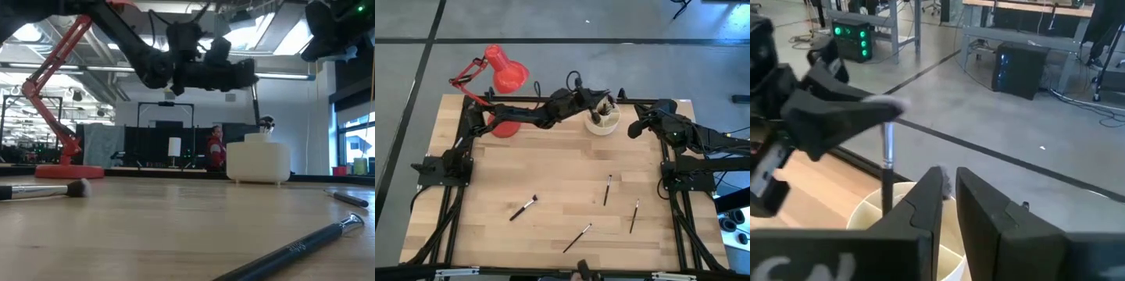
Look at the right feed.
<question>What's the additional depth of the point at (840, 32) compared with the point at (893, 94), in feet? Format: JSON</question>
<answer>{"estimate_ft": 2.2}</answer>
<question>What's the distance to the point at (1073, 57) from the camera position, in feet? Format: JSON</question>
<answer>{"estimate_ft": 8.4}</answer>
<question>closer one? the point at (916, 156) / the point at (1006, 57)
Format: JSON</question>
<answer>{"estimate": "point at (916, 156)"}</answer>
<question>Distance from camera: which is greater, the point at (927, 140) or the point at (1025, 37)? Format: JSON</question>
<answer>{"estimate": "point at (1025, 37)"}</answer>
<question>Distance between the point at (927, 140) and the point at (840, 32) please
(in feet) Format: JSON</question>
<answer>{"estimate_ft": 7.6}</answer>
